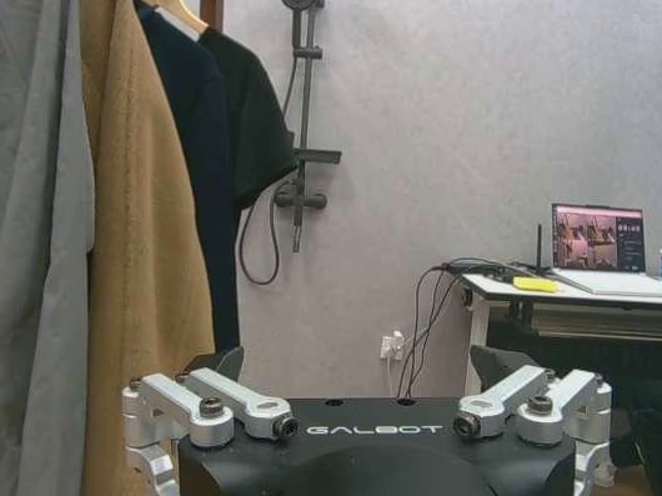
Estimate depth: the spot at x=272, y=312. (in m) Format: JSON
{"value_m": 1.91}
Compared with the spot at x=452, y=366, is the spot at x=530, y=301 farther from the camera? Format: JSON
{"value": false}
Please tell me the depth of the spot at x=543, y=40 as seen from the camera. (in m) Format: JSON
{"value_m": 1.80}
What's nearer the camera in this picture, the spot at x=239, y=128 or the spot at x=588, y=312? Format: JSON
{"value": "spot at x=239, y=128"}
Quick check: how far is the spot at x=272, y=312 from the spot at x=239, y=128 in m? Format: JSON
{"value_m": 1.24}
